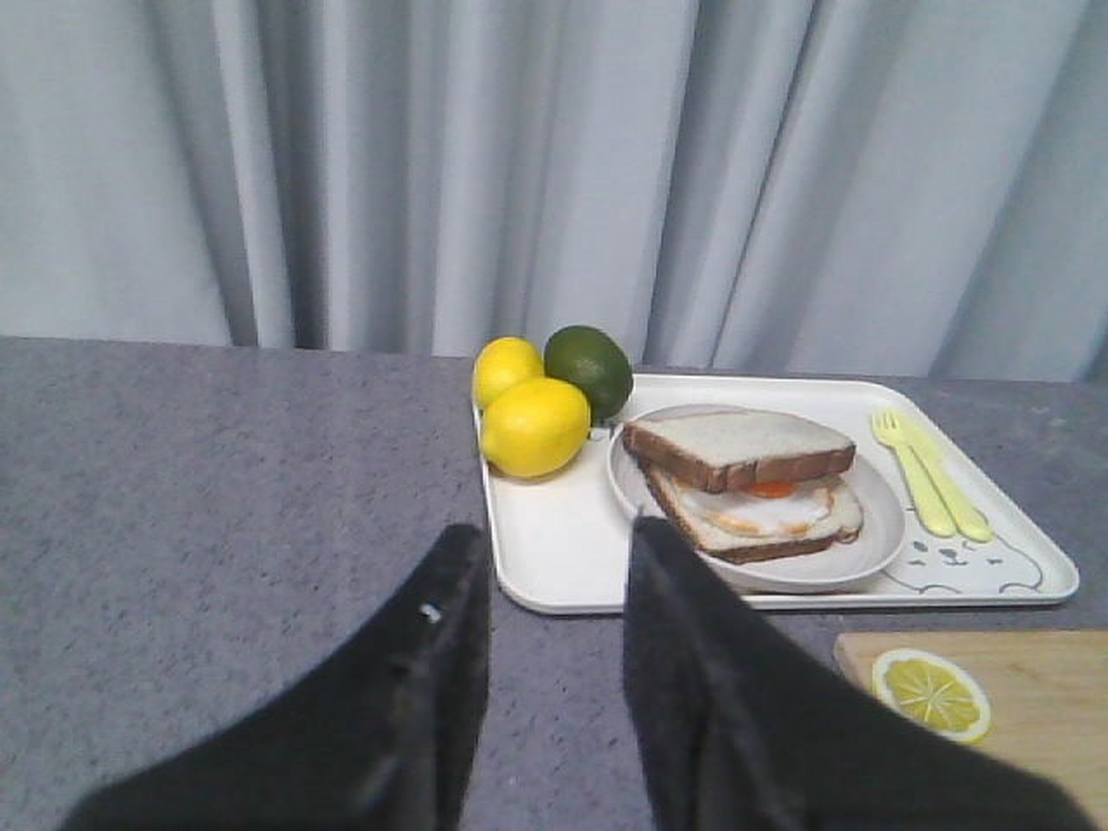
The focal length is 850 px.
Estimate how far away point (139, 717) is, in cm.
39.4
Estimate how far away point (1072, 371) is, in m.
0.851
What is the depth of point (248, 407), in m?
0.624
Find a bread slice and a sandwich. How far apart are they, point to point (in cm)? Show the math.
Bread slice: at (721, 450), depth ≈ 53.7 cm
Sandwich: at (748, 483), depth ≈ 52.6 cm
Gap across the image ≈ 2.4 cm
Depth gap = 53.7 - 52.6 = 1.1 cm
Total distance = √(gap across the image² + depth gap²) = √(2.4² + 1.1²) = 2.6 cm
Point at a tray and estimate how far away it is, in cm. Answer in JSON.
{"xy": [560, 528], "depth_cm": 54.0}
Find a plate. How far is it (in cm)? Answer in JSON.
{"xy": [840, 566], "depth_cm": 53.4}
